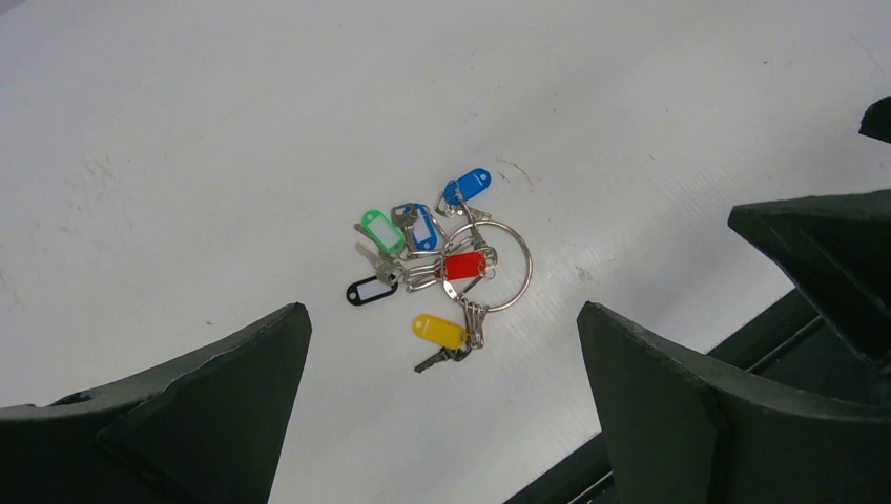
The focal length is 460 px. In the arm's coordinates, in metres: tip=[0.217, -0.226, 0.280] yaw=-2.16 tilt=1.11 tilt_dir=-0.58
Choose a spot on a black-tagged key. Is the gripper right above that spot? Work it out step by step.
Black-tagged key: at (370, 290)
Going straight down, the gripper lands at: (461, 345)
Error right in the picture ~ -0.082 m
Error up in the picture ~ 0.050 m
Picture right, in the arm's axes = (cos(yaw), sin(yaw)) = (cos(-2.16), sin(-2.16)) = (-0.556, -0.831)
Picture up, in the arm's axes = (-sin(yaw), cos(yaw)) = (0.831, -0.556)
Move = error right * picture right + error up * picture up = -0.082 * (-0.556, -0.831) + 0.050 * (0.831, -0.556) = (0.087, 0.040) m
Target = tip + move = (0.217, -0.226) + (0.087, 0.040) = (0.304, -0.186) m
Distance to move = sqrt(0.087**2 + 0.040**2) = 0.096 m
Lined up (within 0.02 m)? 0.096 >= 0.02, so no
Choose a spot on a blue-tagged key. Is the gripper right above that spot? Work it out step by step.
Blue-tagged key: at (467, 187)
Going straight down, the gripper lands at: (461, 345)
Error right in the picture ~ 0.006 m
Error up in the picture ~ 0.146 m
Picture right, in the arm's axes = (cos(yaw), sin(yaw)) = (cos(-2.16), sin(-2.16)) = (-0.556, -0.831)
Picture up, in the arm's axes = (-sin(yaw), cos(yaw)) = (0.831, -0.556)
Move = error right * picture right + error up * picture up = 0.006 * (-0.556, -0.831) + 0.146 * (0.831, -0.556) = (0.118, -0.086) m
Target = tip + move = (0.217, -0.226) + (0.118, -0.086) = (0.335, -0.312) m
Distance to move = sqrt(0.118**2 + (-0.086)**2) = 0.146 m
Lined up (within 0.02 m)? 0.146 >= 0.02, so no
